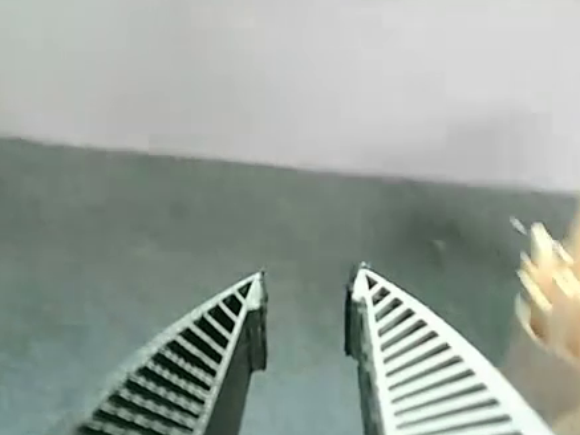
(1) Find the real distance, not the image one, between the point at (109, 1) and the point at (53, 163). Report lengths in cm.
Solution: approximately 16.8 cm
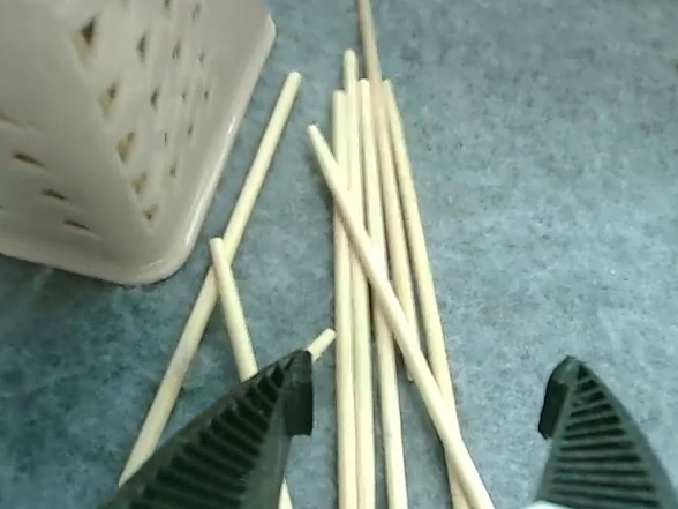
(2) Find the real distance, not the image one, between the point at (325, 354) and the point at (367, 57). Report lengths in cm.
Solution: approximately 16.0 cm
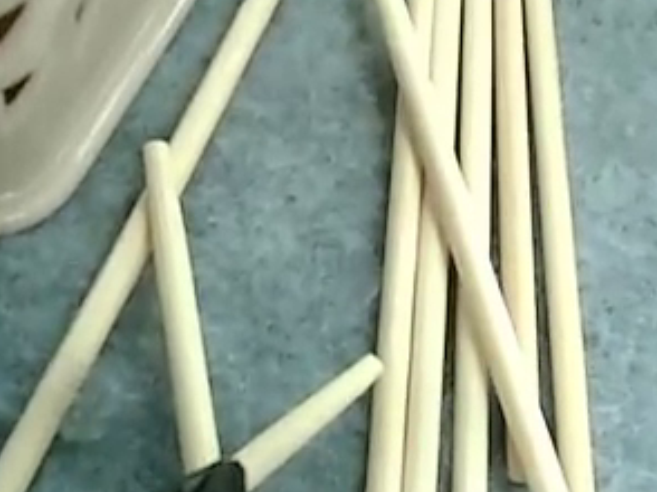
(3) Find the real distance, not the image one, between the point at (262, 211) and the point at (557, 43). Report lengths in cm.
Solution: approximately 8.2 cm
